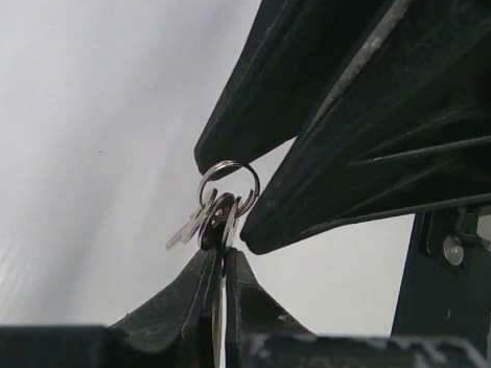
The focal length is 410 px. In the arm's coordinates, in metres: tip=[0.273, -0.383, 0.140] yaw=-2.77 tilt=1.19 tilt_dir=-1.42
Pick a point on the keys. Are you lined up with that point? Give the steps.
Keys: at (217, 219)
Spot straight below the gripper: (224, 255)
Error right in the picture ≈ -0.013 m
Error up in the picture ≈ 0.009 m
Picture right, in the arm's axes = (cos(yaw), sin(yaw)) = (cos(-2.77), sin(-2.77)) = (-0.932, -0.363)
Picture up, in the arm's axes = (-sin(yaw), cos(yaw)) = (0.363, -0.932)
Move = error right × picture right + error up × picture up = -0.013 × (-0.932, -0.363) + 0.009 × (0.363, -0.932) = (0.015, -0.004) m
New position = tip + move = (0.273, -0.383) + (0.015, -0.004) = (0.288, -0.387) m
Length of the move = √(0.015² + (-0.004)²) = 0.016 m
Lined up (within 0.02 m)? 0.016 < 0.02, so yes
